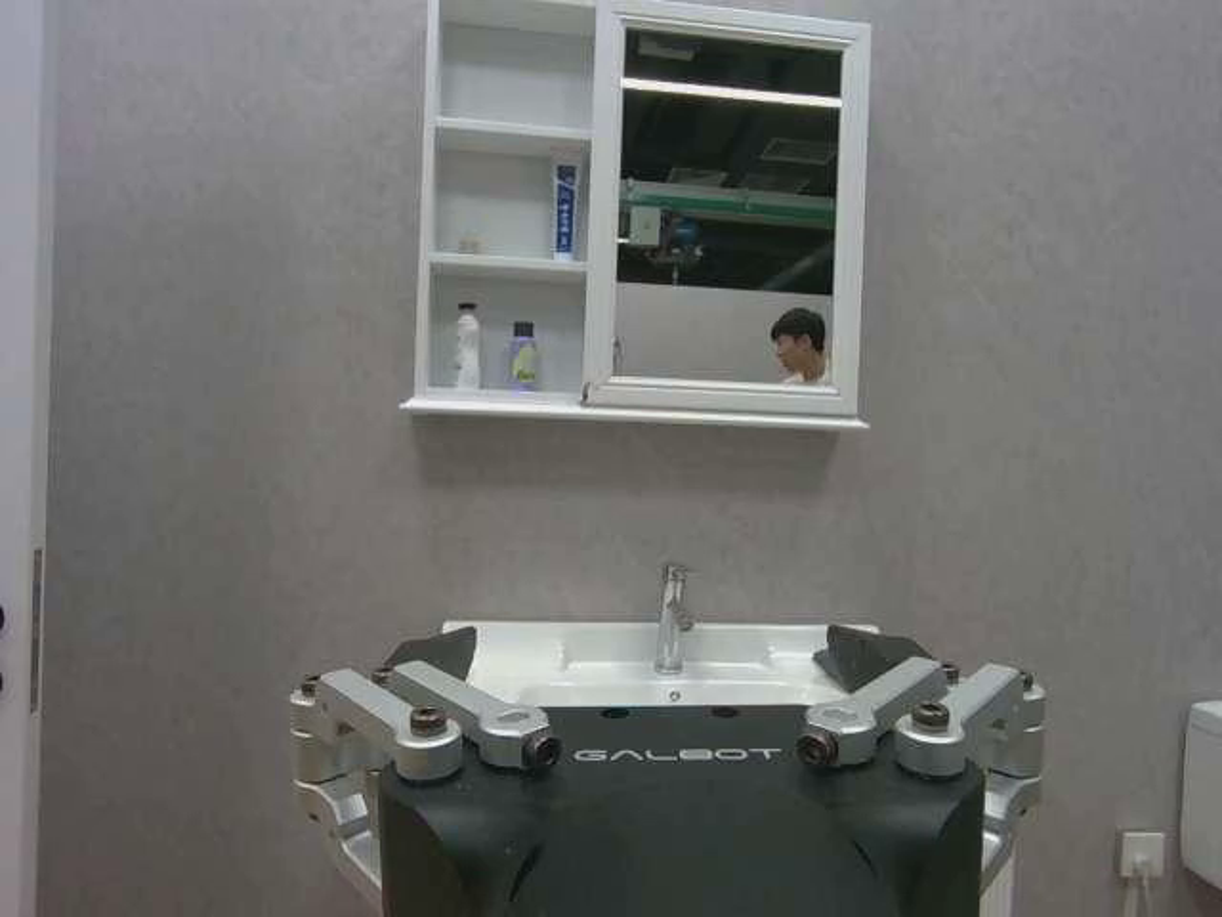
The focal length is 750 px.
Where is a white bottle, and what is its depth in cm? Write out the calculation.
Pixel: (468, 325)
Endpoints: (467, 302), (467, 388)
Span in the image = 388 - 302 = 86 px
Actual span: about 14.4 cm
Depth = focal length * actual span / span in the image = 750 * 14.4 / 86 = 125.6 cm
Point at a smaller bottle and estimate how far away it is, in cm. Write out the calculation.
Pixel: (524, 352)
Endpoints: (524, 321), (524, 390)
Span in the image = 390 - 321 = 69 px
Actual span: about 11.7 cm
Depth = focal length * actual span / span in the image = 750 * 11.7 / 69 = 127.2 cm
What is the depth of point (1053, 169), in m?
1.436
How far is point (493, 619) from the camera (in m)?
1.343
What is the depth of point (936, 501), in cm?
143.3
